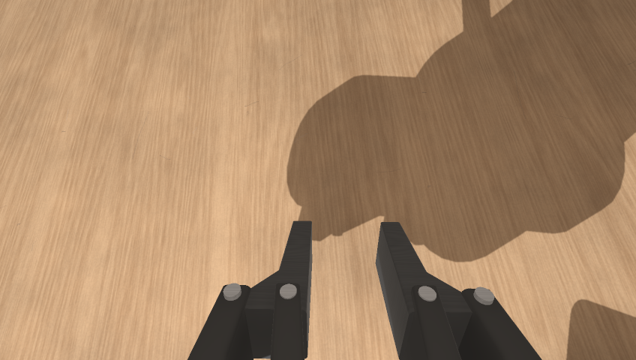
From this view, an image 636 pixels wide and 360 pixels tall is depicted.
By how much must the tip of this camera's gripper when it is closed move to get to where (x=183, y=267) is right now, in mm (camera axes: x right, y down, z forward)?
(-74, 15, 16)

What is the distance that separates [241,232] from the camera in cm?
13.1

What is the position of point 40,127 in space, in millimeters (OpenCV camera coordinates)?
(-167, -32, 164)

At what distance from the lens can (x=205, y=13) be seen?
0.619ft

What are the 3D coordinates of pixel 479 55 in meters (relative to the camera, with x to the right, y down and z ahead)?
(0.093, -0.071, 0.157)

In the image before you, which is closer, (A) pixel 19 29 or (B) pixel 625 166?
(B) pixel 625 166

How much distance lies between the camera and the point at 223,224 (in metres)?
0.13

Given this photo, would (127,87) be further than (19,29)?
No

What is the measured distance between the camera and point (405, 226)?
0.13 m

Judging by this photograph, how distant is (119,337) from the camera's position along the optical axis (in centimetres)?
11.9

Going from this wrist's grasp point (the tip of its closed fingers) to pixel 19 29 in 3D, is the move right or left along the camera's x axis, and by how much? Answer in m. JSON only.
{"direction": "left", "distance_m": 0.227}

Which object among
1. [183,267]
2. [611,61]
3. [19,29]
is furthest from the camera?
[19,29]

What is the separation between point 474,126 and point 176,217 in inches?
6.25

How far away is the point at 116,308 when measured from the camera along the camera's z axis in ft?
0.40

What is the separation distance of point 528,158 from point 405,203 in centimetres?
6.5

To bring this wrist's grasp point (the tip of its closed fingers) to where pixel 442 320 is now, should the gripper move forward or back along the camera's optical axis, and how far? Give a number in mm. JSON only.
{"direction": "back", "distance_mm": 46}

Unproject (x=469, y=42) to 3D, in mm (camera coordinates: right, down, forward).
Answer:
(89, -81, 161)

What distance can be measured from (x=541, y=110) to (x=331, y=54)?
117 millimetres

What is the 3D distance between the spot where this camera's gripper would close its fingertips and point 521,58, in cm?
14.7

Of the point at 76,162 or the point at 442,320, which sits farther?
the point at 76,162

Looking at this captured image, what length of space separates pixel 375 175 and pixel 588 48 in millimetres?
143

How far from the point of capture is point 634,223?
0.12m

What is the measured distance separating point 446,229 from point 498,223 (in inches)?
0.91

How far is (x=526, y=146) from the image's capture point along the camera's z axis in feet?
0.44

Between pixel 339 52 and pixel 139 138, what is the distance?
0.417 feet

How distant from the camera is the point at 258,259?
0.413ft

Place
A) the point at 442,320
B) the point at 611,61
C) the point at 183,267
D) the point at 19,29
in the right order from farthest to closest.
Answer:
1. the point at 19,29
2. the point at 611,61
3. the point at 183,267
4. the point at 442,320
